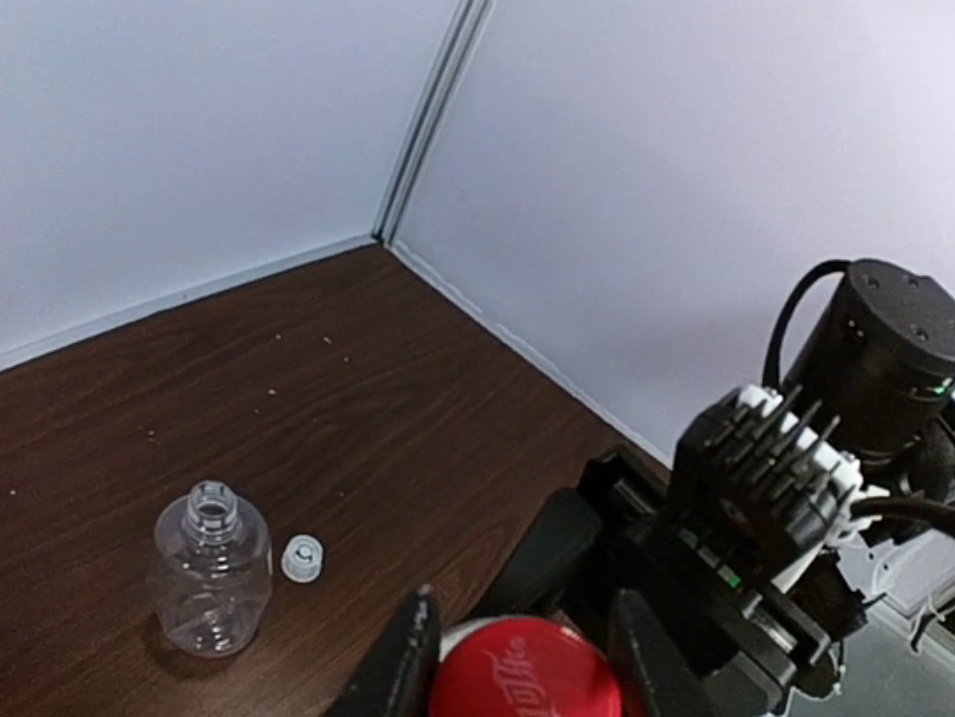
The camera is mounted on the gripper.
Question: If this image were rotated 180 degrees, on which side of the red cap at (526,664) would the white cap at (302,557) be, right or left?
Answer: Right.

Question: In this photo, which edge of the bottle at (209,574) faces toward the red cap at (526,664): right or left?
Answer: Right.

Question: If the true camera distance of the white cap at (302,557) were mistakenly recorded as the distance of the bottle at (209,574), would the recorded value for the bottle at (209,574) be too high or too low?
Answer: Too high.

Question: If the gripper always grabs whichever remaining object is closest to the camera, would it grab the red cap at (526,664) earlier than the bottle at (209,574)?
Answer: Yes.

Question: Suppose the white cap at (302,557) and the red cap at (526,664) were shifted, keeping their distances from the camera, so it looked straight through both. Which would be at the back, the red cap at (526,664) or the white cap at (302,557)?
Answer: The white cap.

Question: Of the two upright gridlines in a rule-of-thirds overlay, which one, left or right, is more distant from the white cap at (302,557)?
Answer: Right.

